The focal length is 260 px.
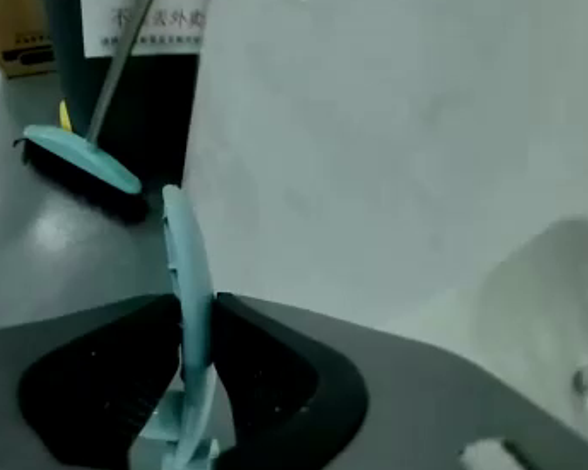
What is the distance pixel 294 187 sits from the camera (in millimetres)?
179

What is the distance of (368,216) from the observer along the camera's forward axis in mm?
143

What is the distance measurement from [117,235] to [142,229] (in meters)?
0.044

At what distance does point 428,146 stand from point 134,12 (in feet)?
0.926

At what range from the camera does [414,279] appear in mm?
135

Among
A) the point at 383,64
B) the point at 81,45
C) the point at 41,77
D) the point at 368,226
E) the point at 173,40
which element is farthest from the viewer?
the point at 41,77

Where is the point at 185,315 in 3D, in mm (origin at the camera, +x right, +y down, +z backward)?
(-40, 33, -96)

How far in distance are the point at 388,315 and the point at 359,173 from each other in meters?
0.080

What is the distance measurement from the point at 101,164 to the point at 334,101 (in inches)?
13.57

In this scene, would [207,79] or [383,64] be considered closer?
[383,64]

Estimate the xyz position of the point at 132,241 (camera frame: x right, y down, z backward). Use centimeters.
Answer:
(-25.2, 2.1, -36.1)

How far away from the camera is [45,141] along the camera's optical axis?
0.261 metres

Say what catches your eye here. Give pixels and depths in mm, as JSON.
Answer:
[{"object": "teal grip", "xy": [187, 257], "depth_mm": 96}]

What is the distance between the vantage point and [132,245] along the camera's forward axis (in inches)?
14.12

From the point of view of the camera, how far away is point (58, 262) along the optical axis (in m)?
0.287

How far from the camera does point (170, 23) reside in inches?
8.48

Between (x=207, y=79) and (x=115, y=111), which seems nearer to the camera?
(x=207, y=79)

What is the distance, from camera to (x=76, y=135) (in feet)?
0.911
